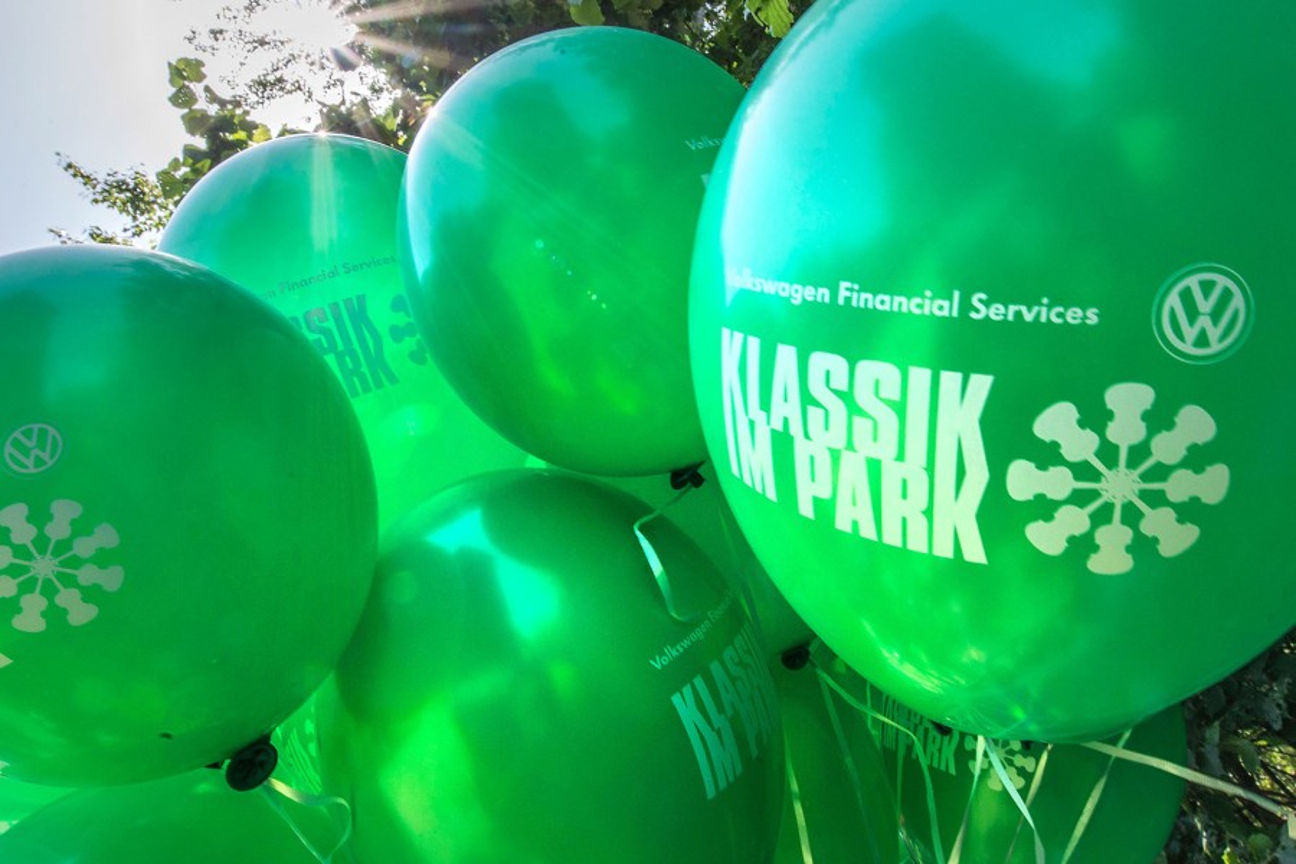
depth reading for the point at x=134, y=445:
60.4 cm
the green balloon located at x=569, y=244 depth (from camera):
71.7 cm
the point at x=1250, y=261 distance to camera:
47.0 cm
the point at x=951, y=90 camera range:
51.0 cm
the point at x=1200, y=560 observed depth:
50.9 cm
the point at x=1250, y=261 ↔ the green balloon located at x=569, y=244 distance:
39.1 cm
